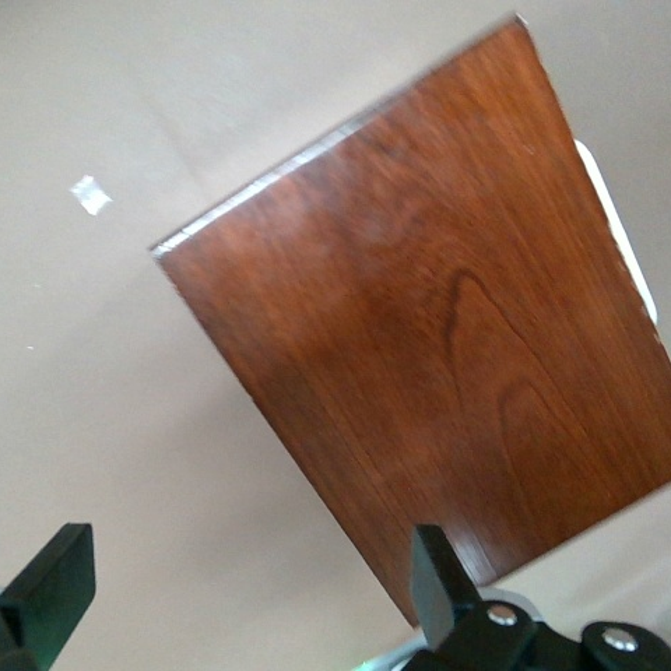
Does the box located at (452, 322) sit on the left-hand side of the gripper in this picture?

Nope

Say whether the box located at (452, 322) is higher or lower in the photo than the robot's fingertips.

Higher

